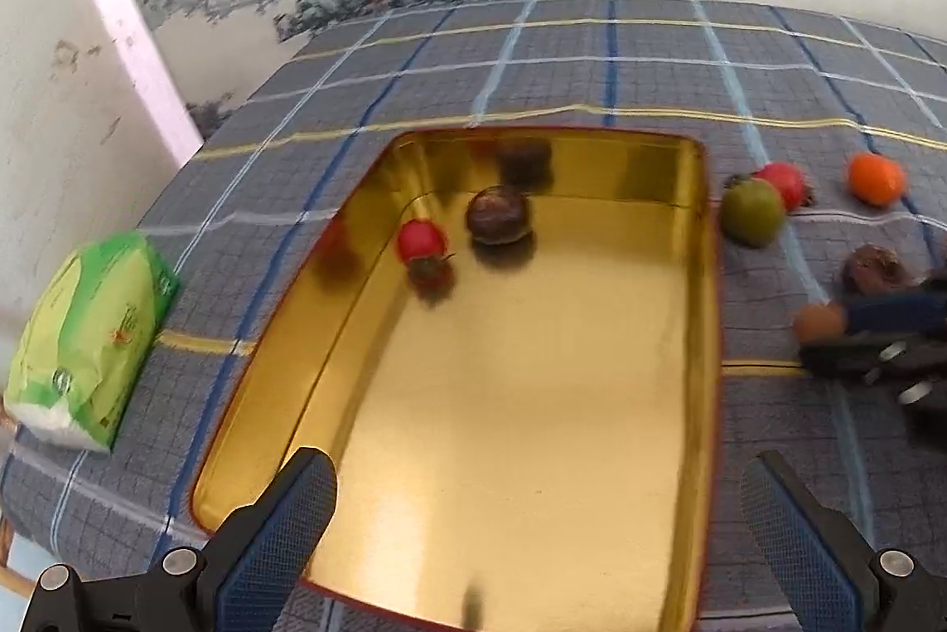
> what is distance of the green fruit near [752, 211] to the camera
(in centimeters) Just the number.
23.9
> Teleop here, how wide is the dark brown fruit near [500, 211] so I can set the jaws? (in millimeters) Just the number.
35
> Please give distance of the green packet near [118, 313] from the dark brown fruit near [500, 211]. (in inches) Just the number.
9.4
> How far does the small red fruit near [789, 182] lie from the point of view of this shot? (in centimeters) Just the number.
25.7
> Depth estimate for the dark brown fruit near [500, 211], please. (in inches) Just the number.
10.3
